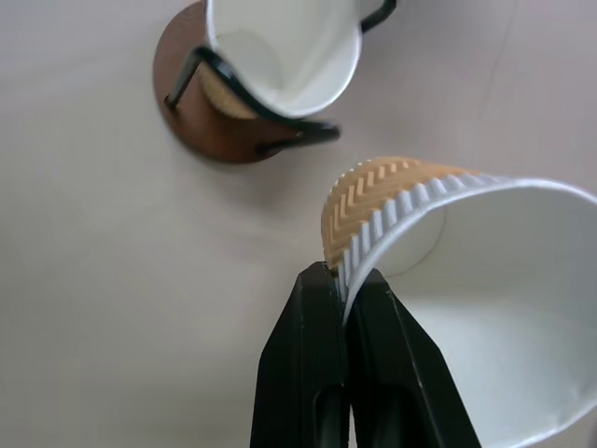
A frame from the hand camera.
Please report how much more distance separates the camera from the spot at x=444, y=314 than from the spot at x=409, y=163.
0.8 in
In this picture, how far from the camera is the spot at x=454, y=314?
4.7 in
The spot at x=376, y=249 — depth?
2.8 in
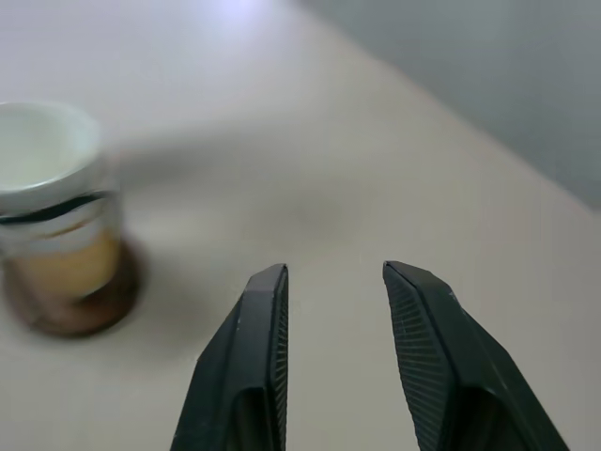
Please report how much more distance separates the camera from the spot at x=386, y=277 than from the spot at x=490, y=381.
1.6 in
In this picture, how far from the camera is the spot at x=508, y=355?
2.5 in
The spot at x=265, y=315 — depth?
2.8 in
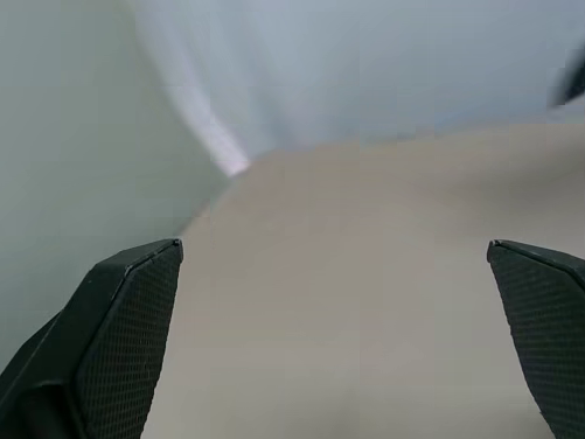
Please report how much more distance separates the camera from the spot at x=186, y=125 than from the spot at x=524, y=366.
33.2 in
In this picture, how far from the camera is the spot at x=105, y=295?
2.7 in
The spot at x=167, y=319 — depth?
3.7 in
